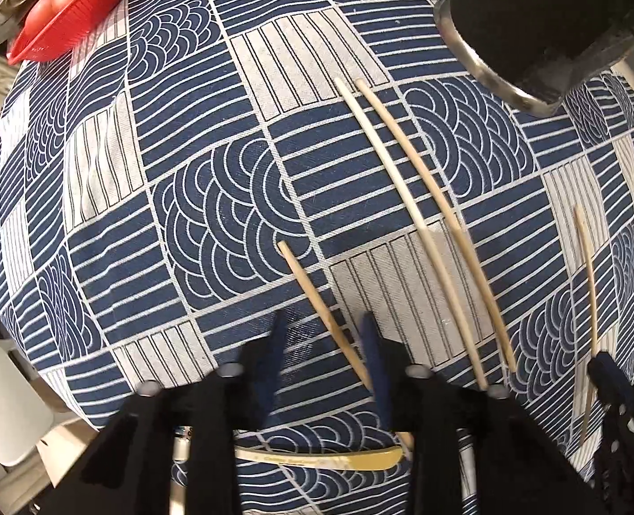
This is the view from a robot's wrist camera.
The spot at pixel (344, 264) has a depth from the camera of 0.127 metres.
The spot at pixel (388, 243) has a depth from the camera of 0.127 metres.
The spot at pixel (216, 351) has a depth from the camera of 0.129 metres.
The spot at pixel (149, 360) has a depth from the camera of 0.129 metres.
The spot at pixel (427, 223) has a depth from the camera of 0.126 metres.
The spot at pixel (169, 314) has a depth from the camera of 0.128 metres.
